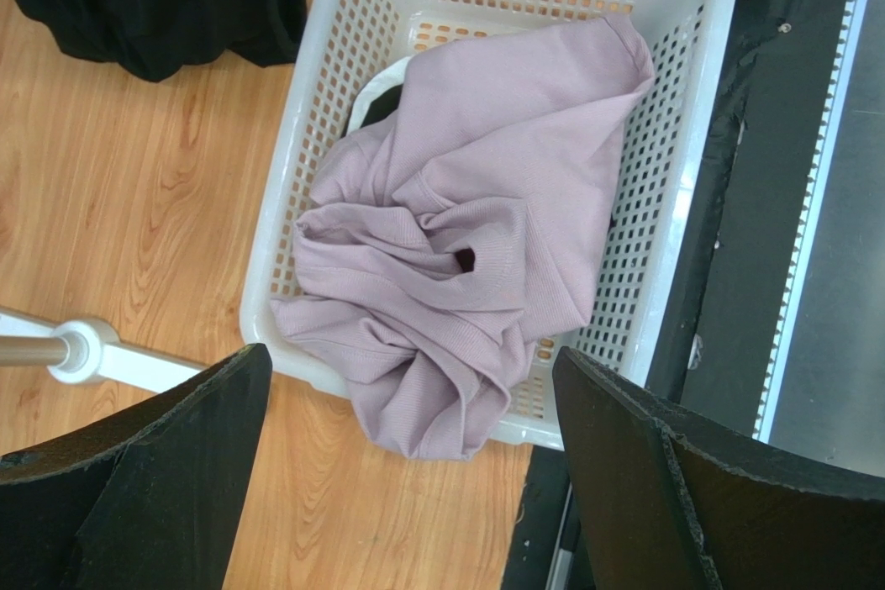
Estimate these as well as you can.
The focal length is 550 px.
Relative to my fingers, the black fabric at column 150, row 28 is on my left.
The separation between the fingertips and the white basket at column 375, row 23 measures 37.3 centimeters.
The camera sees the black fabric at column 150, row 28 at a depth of 40.4 centimeters.
